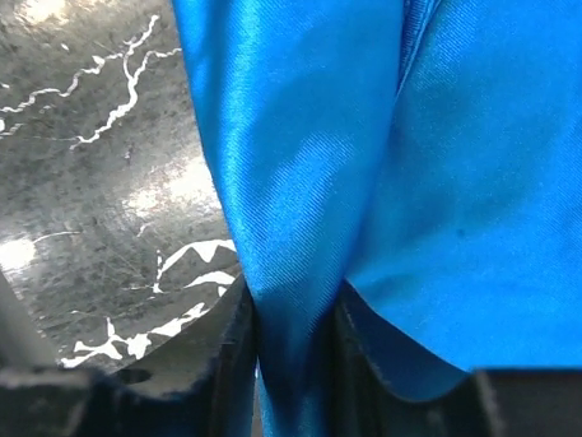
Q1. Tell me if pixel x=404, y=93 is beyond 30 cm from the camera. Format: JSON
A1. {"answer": false}

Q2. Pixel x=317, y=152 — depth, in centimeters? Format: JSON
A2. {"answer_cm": 10.9}

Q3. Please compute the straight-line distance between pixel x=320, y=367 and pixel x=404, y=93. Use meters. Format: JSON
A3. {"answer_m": 0.071}

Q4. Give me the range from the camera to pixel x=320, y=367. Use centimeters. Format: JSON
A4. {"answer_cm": 12.1}

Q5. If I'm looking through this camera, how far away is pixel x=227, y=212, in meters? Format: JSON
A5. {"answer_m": 0.115}

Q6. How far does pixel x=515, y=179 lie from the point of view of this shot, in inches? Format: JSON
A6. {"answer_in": 5.2}

